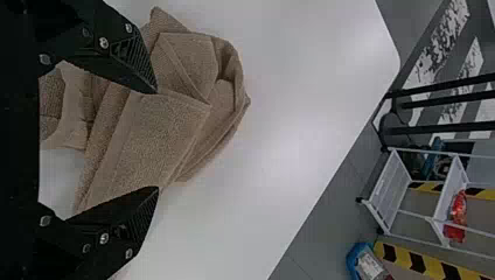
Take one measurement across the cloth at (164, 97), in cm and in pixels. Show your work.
Actual size ≈ 23.2 cm
Edge pixels: (81, 149), (236, 53)
Size in the image = sqrt((236 - 81)^2 + (149 - 53)^2) = 182 px
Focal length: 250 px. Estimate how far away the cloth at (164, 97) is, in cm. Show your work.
Distance from the camera = focal length * actual size / size in the image = 250 * 23.2 / 182 = 31.9 cm
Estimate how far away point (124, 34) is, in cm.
14.5
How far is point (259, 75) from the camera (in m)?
0.41
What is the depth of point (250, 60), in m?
0.40
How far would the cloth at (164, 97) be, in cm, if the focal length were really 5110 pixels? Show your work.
Distance from the camera = focal length * actual size / size in the image = 5110 * 23.2 / 182 = 651.4 cm
